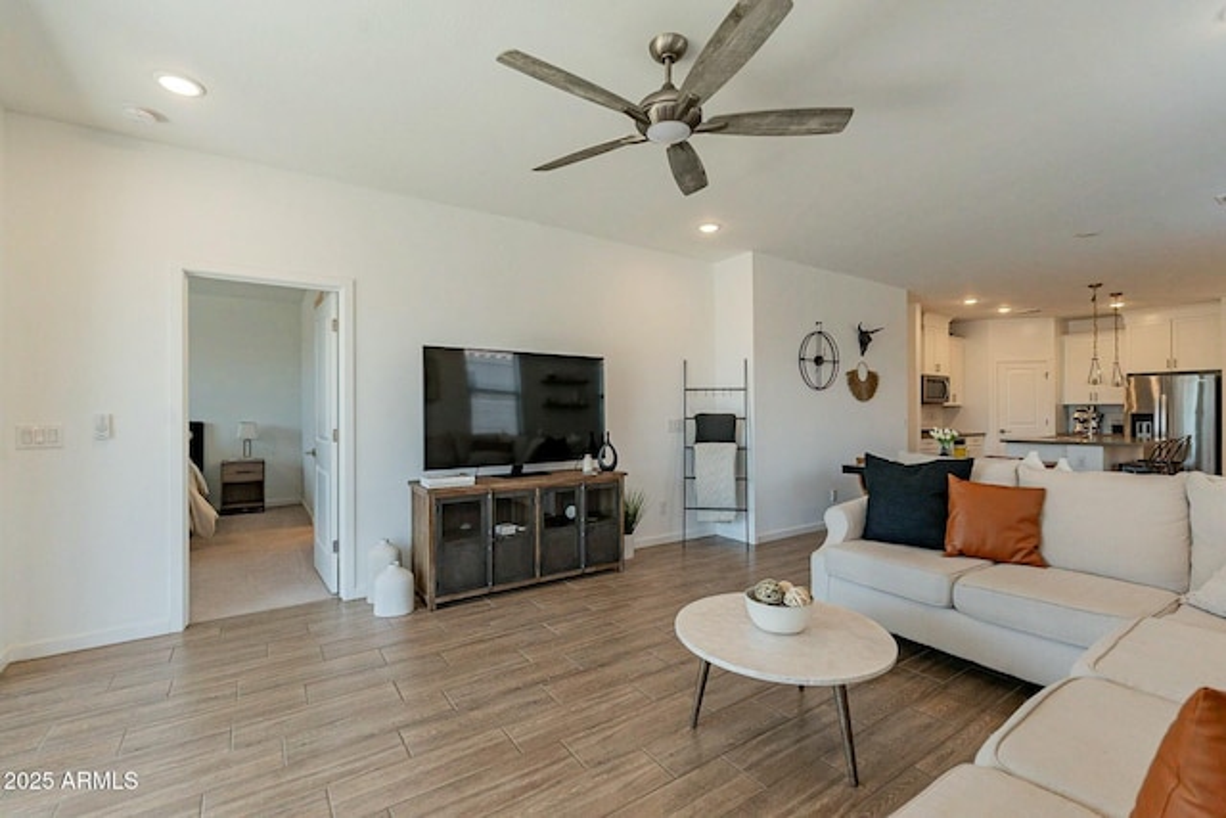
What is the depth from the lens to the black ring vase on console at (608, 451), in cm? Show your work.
Edge pixels: (606, 431), (606, 472)
Physical span across the line of sight ≈ 32.4 cm
Span in pixels = 472 - 431 = 41 px
Focal length ≈ 550 px
Depth = focal length × physical span / span in pixels = 550 × 32.4 / 41 = 434.6 cm
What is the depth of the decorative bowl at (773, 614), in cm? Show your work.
Edge pixels: (744, 601), (811, 616)
Physical span across the line of sight ≈ 25.0 cm
Span in pixels = √((811 - 744)² + (616 - 601)²) = 69 px
Depth = focal length × physical span / span in pixels = 550 × 25.0 / 69 = 199.3 cm
